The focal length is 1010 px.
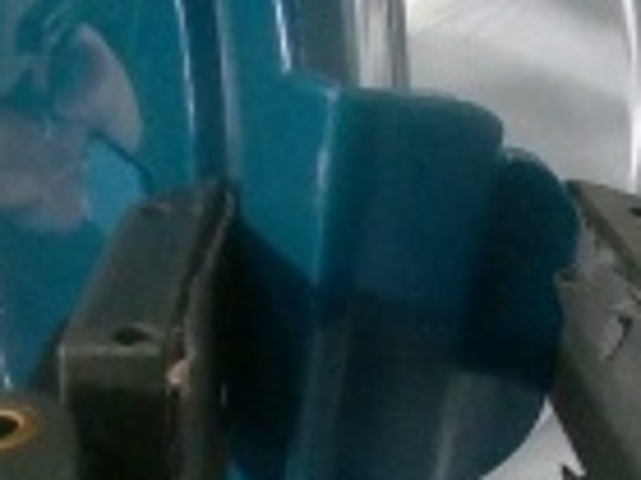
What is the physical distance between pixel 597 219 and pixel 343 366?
28 millimetres

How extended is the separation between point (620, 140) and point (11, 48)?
0.113 metres

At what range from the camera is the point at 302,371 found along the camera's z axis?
0.291ft

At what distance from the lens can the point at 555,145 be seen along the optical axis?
0.191 metres

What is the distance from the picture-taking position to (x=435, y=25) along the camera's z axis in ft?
0.761

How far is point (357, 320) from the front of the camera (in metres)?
0.088

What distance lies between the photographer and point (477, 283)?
3.69 inches

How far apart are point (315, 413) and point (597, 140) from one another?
0.113 m

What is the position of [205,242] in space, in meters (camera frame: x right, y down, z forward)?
(-0.010, 0.000, 0.086)

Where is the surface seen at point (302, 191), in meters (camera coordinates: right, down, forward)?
(-0.002, -0.004, 0.087)

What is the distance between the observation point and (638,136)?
175 millimetres

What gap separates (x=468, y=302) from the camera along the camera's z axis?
92 mm

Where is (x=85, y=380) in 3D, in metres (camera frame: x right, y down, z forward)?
(-0.016, 0.010, 0.069)

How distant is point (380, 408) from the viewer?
91mm

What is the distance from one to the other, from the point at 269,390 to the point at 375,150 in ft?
0.080

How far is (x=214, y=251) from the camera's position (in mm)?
87

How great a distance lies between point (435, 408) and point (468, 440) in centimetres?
1.1
